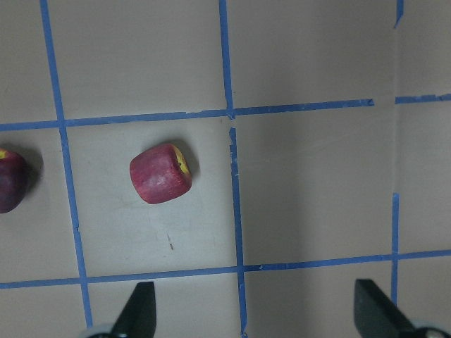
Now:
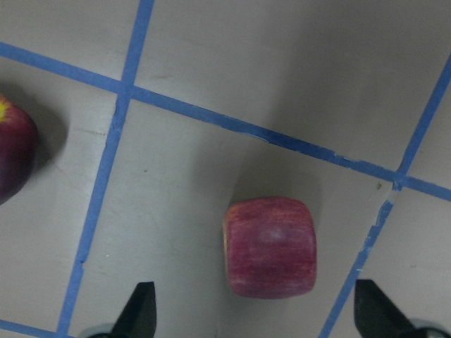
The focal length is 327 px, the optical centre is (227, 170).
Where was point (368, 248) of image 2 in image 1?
[234, 159]
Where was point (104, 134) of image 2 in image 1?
[60, 150]
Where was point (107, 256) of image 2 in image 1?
[89, 219]
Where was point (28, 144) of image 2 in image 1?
[20, 166]
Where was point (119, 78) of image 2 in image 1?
[56, 119]
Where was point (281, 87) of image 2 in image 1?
[139, 89]
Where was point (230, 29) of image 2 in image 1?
[99, 71]
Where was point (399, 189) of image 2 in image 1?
[234, 118]
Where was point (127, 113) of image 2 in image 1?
[67, 135]
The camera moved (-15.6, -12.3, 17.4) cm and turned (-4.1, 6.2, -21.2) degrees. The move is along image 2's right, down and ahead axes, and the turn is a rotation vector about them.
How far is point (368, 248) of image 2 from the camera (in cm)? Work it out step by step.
In image 1: (234, 159)
Lens distortion: small
With the camera's turn undone = (234, 159) rotated by (4.1, -6.2, 21.2) degrees = (207, 133)
Disparity in x = 207 − 368 = -161 px
Pixels from centre = 207 − 227 = -20 px
Depth = (focal length × move right − pixels from centre × move ahead) ÷ disparity = (327 × (-15.6) − (-20) × 17.4) ÷ (-161) = (-5101.2 − (-348)) ÷ (-161) = -4753.2 ÷ (-161) = 29.5 cm
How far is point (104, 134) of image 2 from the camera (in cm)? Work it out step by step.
In image 1: (60, 150)
Lens distortion: small
With the camera's turn undone = (60, 150) rotated by (4.1, -6.2, 21.2) degrees = (36, 54)
Disparity in y = 54 − 134 = -80 px
Pixels from centre = 54 − 170 = -116 px
Depth = (focal length × move down − pixels from centre × move ahead) ÷ disparity = (327 × (-12.3) − (-116) × 17.4) ÷ (-80) = (-4022.1 − (-2018.4)) ÷ (-80) = -2003.7 ÷ (-80) = 25.0 cm
